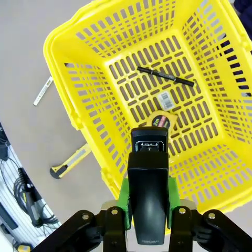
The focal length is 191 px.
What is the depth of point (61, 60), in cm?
24.2
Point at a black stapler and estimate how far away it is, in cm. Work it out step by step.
Position in the image: (148, 191)
Edge pixels: (128, 186), (168, 185)
Size in pixels = √((168 − 128)² + (186 − 185)²) = 40 px
Real size ≈ 2.5 cm
Distance = focal length × real size ÷ size in pixels = 191 × 2.5 ÷ 40 = 11.9 cm
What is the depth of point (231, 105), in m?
0.335
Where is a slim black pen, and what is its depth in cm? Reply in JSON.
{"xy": [166, 75], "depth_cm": 38.8}
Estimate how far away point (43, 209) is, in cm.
65.7
